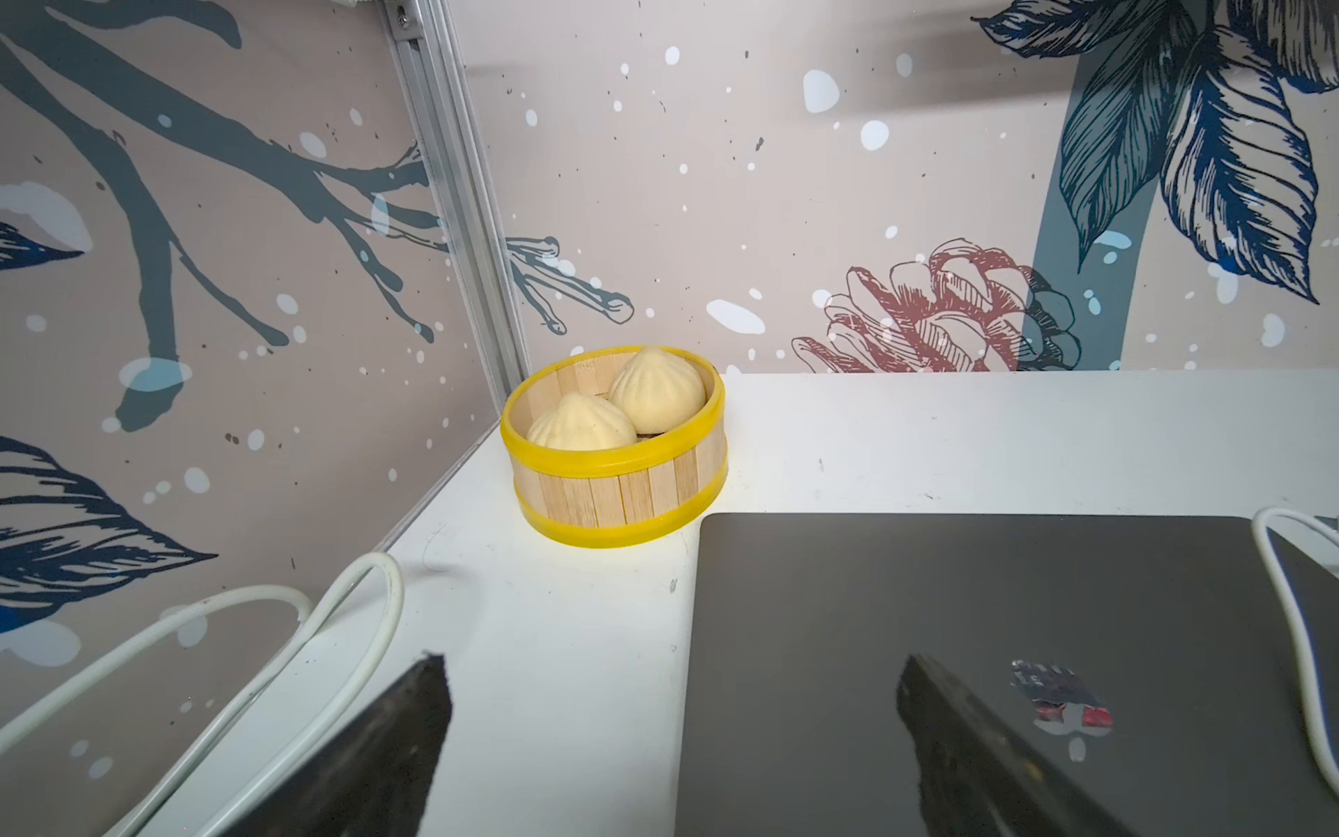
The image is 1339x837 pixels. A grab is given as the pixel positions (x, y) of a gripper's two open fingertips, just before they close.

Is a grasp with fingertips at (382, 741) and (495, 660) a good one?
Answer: No

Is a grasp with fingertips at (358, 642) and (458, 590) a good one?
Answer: Yes

